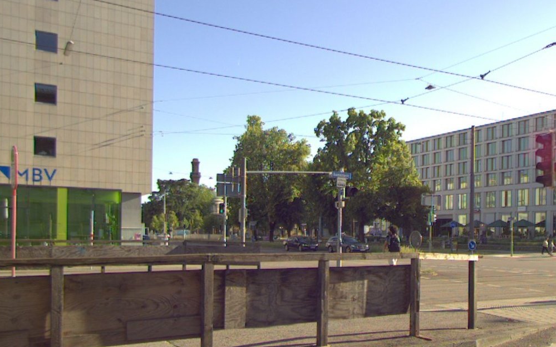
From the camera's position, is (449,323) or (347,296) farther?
(449,323)

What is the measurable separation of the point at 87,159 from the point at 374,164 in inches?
1247

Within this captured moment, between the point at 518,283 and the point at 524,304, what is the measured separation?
5429 millimetres

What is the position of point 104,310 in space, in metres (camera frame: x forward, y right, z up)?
(5.35, -1.67, -1.28)

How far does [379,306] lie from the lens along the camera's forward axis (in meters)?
6.82

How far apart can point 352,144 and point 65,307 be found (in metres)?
59.0

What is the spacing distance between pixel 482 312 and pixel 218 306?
17.6ft

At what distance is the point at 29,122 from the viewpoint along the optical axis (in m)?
37.1

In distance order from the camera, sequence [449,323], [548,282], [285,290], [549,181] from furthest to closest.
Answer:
[548,282] > [549,181] > [449,323] > [285,290]

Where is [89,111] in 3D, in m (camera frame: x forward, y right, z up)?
(38.77, -12.68, 3.95)

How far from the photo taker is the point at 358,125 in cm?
6666

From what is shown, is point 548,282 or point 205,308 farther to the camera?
point 548,282

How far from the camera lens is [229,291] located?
588cm

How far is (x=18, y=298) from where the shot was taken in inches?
198

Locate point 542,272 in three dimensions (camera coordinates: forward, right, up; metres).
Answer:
(18.88, 9.56, -3.41)

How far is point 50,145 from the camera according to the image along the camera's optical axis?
41752mm

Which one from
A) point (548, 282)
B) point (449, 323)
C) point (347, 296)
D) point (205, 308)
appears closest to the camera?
point (205, 308)

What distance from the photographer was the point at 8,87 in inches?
1449

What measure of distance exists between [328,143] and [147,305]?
61.1 metres

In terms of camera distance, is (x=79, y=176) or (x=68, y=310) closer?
(x=68, y=310)

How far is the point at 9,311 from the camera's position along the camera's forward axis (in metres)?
4.98

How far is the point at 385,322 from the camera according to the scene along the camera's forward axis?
7812mm

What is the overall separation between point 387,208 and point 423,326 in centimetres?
5317
